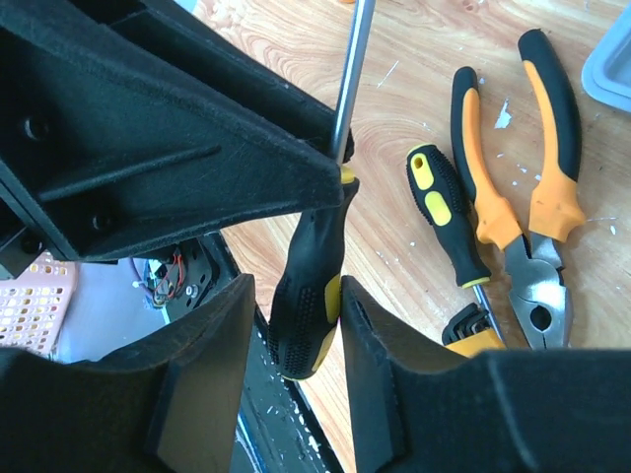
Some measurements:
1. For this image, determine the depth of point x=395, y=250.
244mm.
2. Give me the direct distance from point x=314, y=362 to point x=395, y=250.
125mm.
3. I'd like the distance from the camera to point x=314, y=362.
136mm.
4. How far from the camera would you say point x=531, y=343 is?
168mm.
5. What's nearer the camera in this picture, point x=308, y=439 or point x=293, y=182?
Point x=293, y=182.
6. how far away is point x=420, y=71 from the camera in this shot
250mm.
